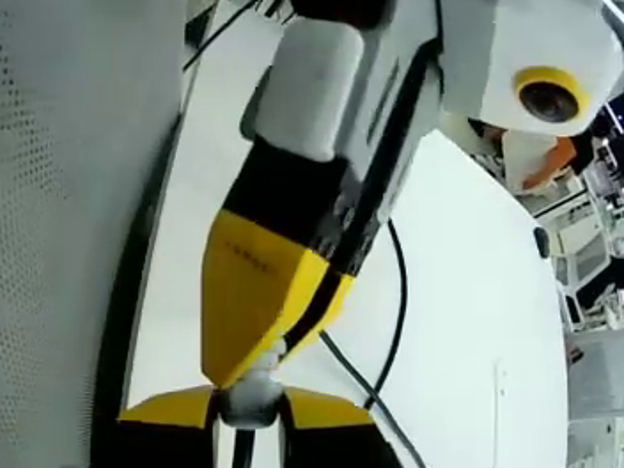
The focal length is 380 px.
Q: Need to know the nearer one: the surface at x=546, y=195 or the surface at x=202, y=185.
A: surface at x=202, y=185
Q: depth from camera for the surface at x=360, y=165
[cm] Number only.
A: 8.8
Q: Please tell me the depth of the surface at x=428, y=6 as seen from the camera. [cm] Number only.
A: 8.5
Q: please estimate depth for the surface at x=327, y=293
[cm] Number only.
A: 12.4
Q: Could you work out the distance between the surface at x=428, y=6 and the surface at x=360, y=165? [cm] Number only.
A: 5.0
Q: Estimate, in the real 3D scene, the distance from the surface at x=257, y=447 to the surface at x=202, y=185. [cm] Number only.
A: 22.6
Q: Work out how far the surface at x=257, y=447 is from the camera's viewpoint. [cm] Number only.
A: 25.9
